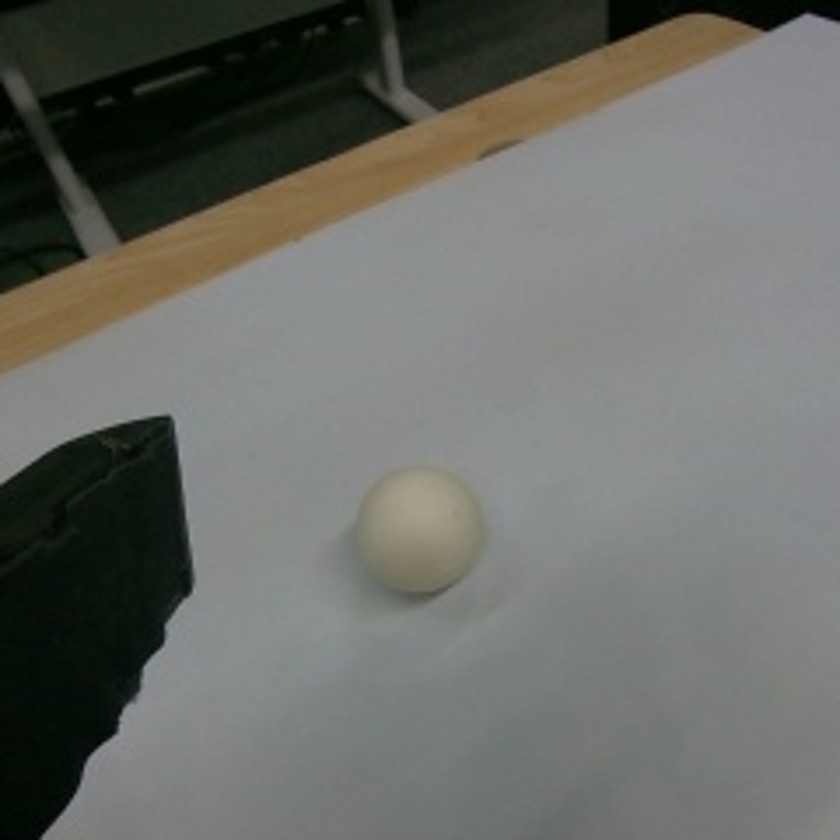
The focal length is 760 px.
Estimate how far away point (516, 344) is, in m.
0.321
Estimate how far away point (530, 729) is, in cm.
21.6
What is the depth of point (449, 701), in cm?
22.2
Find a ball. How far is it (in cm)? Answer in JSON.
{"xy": [425, 526], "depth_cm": 22.5}
